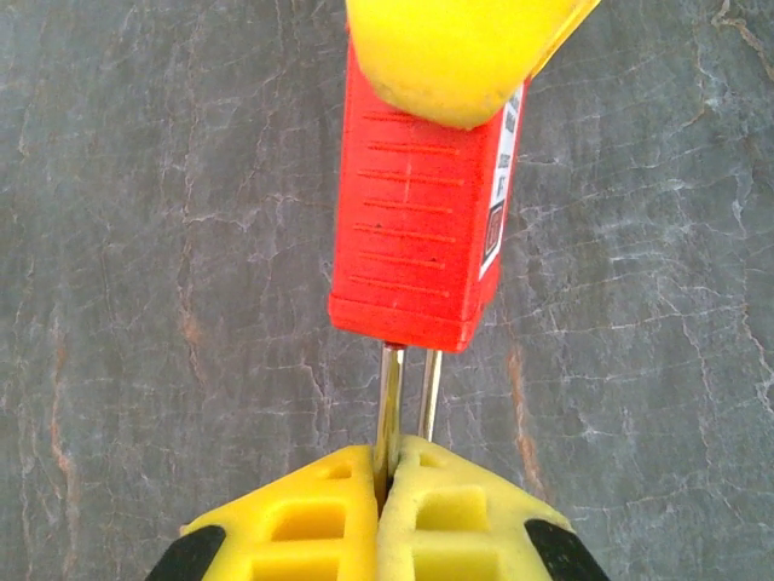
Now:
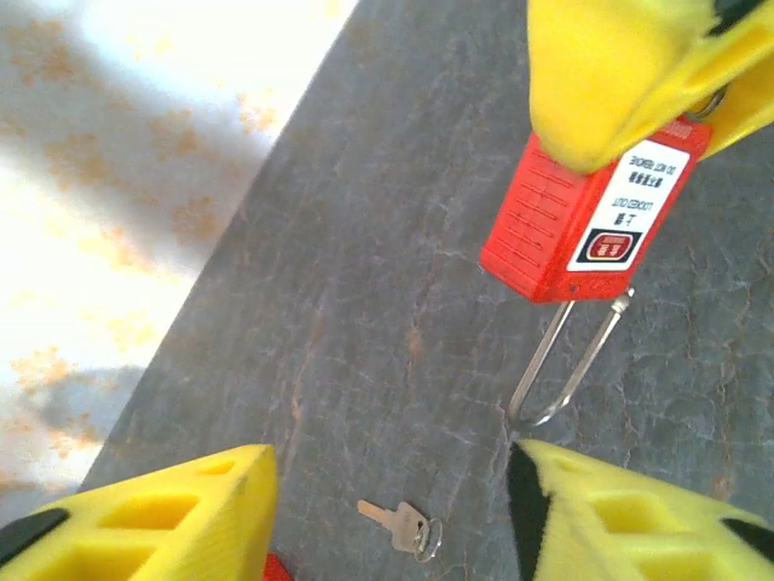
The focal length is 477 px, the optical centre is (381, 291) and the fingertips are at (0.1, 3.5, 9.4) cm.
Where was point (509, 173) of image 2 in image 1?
[246, 116]
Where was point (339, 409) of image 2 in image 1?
[121, 436]
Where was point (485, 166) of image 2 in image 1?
[215, 113]
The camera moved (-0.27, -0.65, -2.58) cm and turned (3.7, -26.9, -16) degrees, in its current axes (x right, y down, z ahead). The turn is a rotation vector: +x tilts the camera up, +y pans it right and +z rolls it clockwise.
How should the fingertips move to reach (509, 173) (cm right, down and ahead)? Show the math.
Same point in image 1: (246, 116)
Lens distortion: small
Without the rotation = (246, 116) rotated by (-3.7, 26.9, 16) degrees = (521, 151)
Shift in y = 151 - 173 = -22 px
Pixels from centre = 151 - 291 = -140 px
Depth = (focal length * move down - pixels from centre * move ahead) / shift = (477 * (-0.65) - (-140) * (-2.58)) / (-22) = (-310.05 - 361.2) / (-22) = -671.25 / (-22) = 30.5 cm
Right of the camera = (x - centre x) * depth / focal length = (509 - 381) * 30.5 / 477 = 8.2 cm
Down from the camera = (y - centre y) * depth / focal length = (173 - 291) * 30.5 / 477 = -7.5 cm
From the fingertips = (right, down, depth) - fingertips = (8.2, -7.5, 30.5) - (0.1, 3.5, 9.4) = (8.1, -11.0, 21.1) cm
Between the fingers? no
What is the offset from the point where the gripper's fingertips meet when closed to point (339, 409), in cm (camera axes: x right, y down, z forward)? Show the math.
Same point in image 1: (121, 436)
Lens distortion: small
Without the rotation = (121, 436) rotated by (-3.7, 26.9, 16) degrees = (333, 408)
Shift in x = 333 - 339 = -6 px, too small to triangulate
Depth by eye ≈ 32.1 cm
Right of the camera = (x - centre x) * depth / focal length = (339 - 381) * 32.1 / 477 = -2.8 cm
Down from the camera = (y - centre y) * depth / focal length = (409 - 291) * 32.1 / 477 = 7.9 cm
From the fingertips = (right, down, depth) - fingertips = (-2.8, 7.9, 32.1) - (0.1, 3.5, 9.4) = (-2.9, 4.4, 22.7) cm
Between the fingers? no
